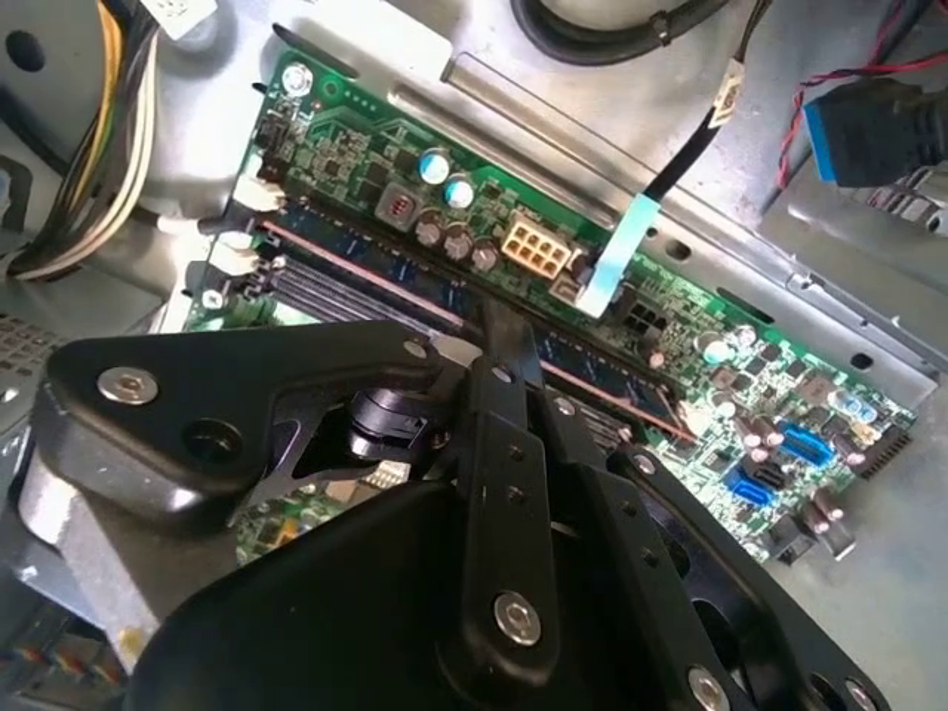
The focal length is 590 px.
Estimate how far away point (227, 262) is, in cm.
16.5
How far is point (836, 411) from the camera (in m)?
0.21
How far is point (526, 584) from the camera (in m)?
0.07
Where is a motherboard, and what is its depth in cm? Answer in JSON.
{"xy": [400, 225], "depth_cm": 16.7}
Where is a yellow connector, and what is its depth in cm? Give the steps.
Location: (531, 245)
Edge pixels: (508, 232), (564, 266)
Span in pixels = sqrt((564 - 508)**2 + (266 - 232)**2) = 66 px
Physical span ~ 1.9 cm
Distance from the camera = focal length * physical span / span in pixels = 590 * 1.9 / 66 = 17.0 cm
